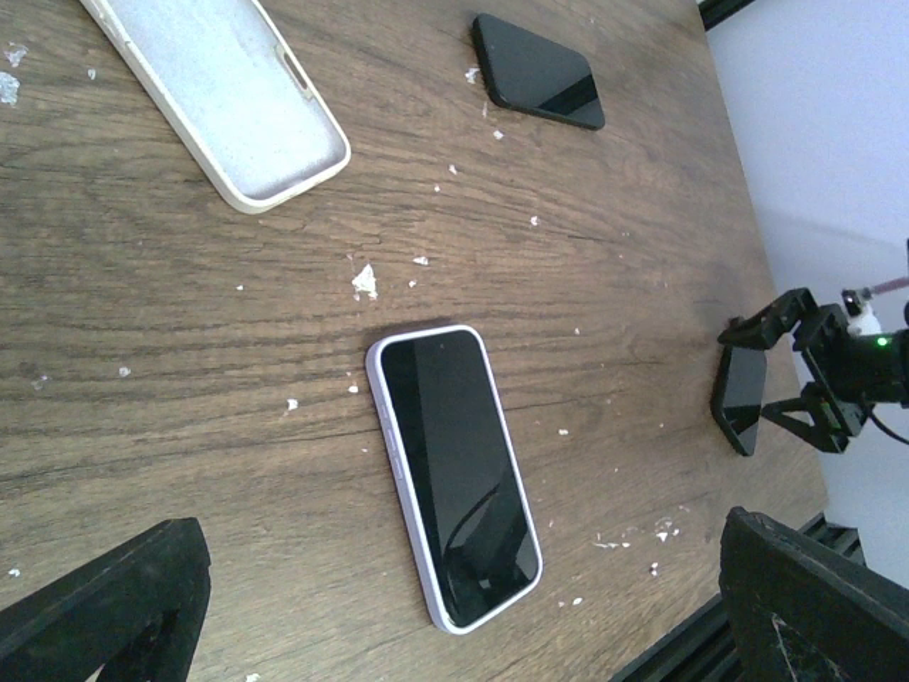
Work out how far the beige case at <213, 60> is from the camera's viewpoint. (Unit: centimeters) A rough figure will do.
26
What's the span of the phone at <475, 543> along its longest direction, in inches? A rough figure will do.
6
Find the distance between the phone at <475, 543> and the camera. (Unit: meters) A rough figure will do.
0.29
